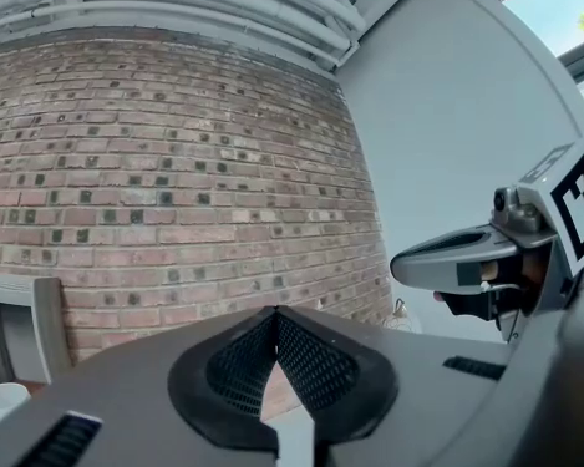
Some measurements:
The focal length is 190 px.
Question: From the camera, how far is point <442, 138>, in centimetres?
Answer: 71.8 cm

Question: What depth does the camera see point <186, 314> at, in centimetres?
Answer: 47.2 cm

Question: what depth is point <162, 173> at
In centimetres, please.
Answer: 48.9 cm

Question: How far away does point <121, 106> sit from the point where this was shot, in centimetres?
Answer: 41.8 cm

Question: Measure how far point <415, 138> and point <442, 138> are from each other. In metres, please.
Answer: 0.147 m

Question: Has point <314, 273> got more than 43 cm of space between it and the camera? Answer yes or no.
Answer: yes

